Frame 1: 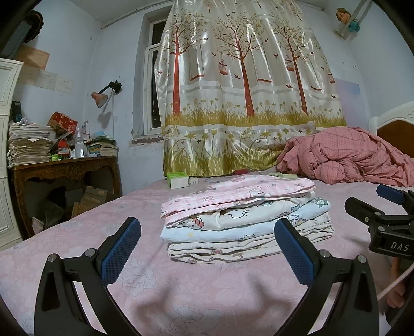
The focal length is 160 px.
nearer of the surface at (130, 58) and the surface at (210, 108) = the surface at (210, 108)
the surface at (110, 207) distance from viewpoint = 0.491 m
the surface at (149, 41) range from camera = 1.185 m
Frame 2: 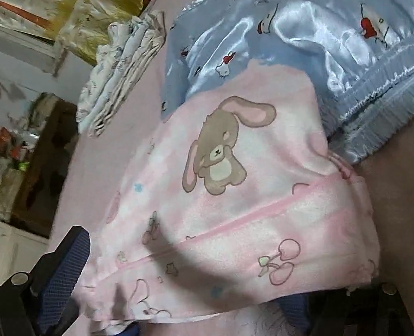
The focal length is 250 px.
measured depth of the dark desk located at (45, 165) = 1.228 m
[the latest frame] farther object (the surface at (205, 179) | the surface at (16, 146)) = the surface at (16, 146)
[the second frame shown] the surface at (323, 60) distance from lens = 0.114 m
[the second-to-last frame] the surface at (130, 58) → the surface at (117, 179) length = 1.123 m
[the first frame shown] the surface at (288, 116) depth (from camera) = 0.915 m
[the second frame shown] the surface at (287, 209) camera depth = 0.079 m
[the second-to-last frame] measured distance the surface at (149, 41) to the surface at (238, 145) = 1.483 m
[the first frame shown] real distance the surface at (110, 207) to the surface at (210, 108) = 0.761 m
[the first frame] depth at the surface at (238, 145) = 1.007 m
